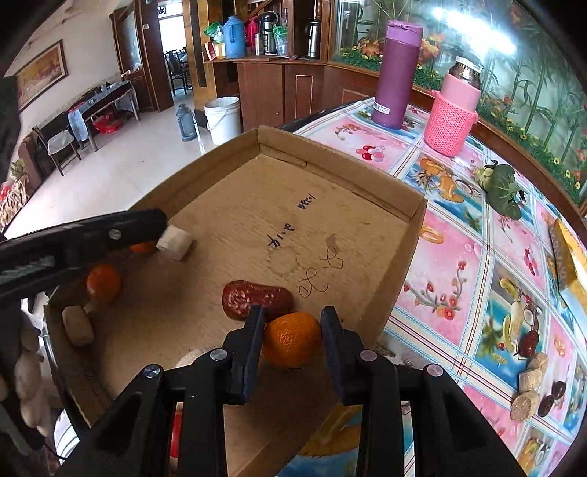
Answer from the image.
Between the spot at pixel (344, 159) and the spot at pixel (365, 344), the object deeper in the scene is the spot at pixel (344, 159).
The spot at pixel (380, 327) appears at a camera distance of 11.1 cm.
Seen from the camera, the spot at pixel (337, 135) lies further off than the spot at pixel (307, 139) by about 8.8 cm.
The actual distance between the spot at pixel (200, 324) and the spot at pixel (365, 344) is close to 10.8 cm.
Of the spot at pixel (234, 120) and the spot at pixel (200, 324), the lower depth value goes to the spot at pixel (200, 324).
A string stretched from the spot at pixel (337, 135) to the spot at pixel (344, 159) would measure 13.7 cm.
